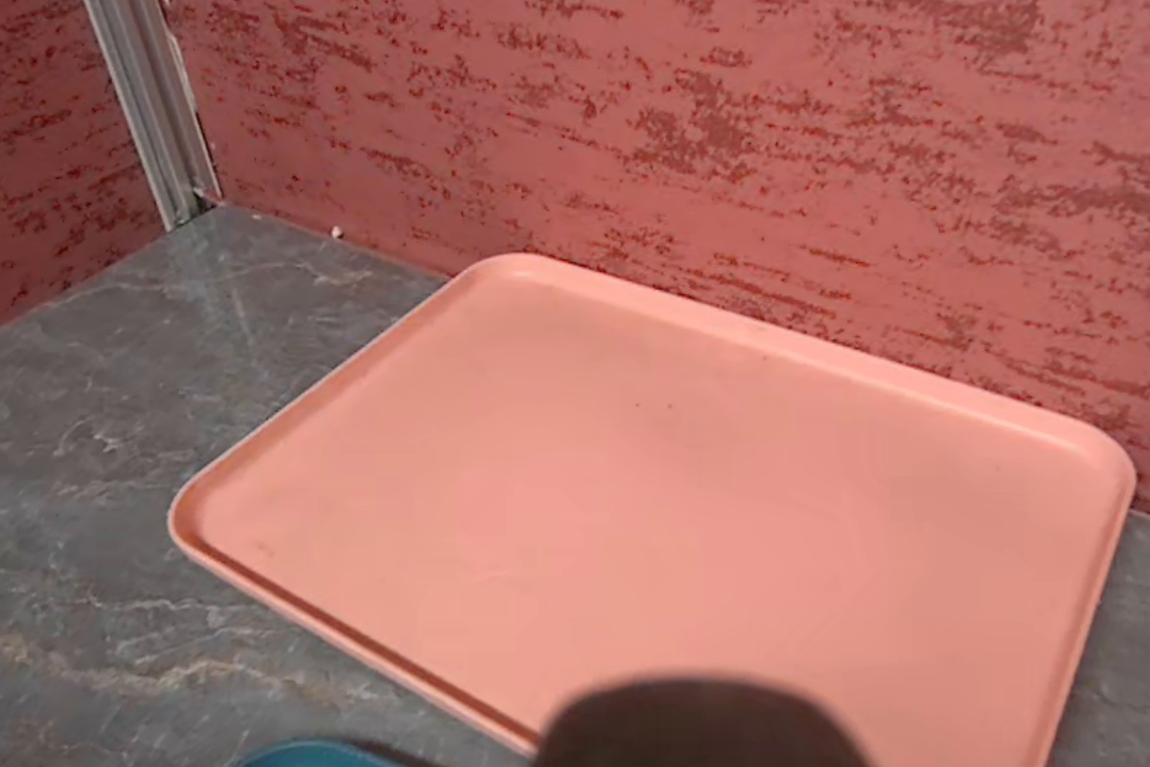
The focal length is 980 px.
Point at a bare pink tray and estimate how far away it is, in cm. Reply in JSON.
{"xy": [601, 485], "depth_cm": 46.4}
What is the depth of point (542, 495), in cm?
46.1
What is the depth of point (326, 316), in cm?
59.3
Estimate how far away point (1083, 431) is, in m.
0.456
